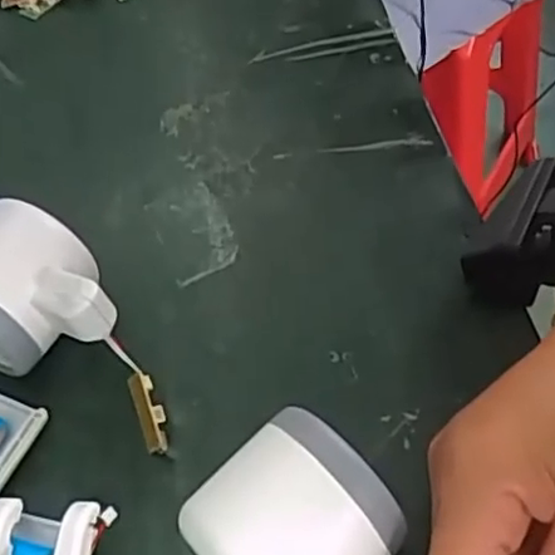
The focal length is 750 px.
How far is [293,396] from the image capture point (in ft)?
1.041

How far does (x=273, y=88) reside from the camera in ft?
1.368

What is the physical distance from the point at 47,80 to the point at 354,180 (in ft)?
0.651

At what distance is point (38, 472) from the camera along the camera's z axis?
12.13 inches

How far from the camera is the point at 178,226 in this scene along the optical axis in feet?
1.208

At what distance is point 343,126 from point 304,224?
67 mm

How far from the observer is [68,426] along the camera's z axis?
32.0 cm

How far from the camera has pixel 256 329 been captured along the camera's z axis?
0.336 meters

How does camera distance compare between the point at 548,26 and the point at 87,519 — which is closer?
the point at 87,519

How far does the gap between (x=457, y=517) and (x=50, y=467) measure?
0.164 metres

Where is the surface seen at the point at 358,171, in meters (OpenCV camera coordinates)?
(0.042, -0.055, 0.379)

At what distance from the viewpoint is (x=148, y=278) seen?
1.155ft

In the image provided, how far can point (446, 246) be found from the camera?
1.136 ft

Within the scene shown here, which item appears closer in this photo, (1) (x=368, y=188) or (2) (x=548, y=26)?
(1) (x=368, y=188)

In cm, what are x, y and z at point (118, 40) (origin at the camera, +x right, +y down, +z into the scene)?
(-10.0, -14.9, 45.9)

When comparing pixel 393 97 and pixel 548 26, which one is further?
pixel 548 26

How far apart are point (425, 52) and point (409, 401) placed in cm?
51.9

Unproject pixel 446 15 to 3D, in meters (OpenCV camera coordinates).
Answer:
(0.173, -0.268, 0.733)

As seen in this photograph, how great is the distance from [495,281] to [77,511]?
0.602 feet

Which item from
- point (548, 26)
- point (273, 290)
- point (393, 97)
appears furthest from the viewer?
point (548, 26)

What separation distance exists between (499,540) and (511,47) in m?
1.068

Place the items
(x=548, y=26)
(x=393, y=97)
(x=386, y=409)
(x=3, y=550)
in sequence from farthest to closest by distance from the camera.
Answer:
1. (x=548, y=26)
2. (x=393, y=97)
3. (x=386, y=409)
4. (x=3, y=550)

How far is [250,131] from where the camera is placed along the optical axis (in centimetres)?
39.8
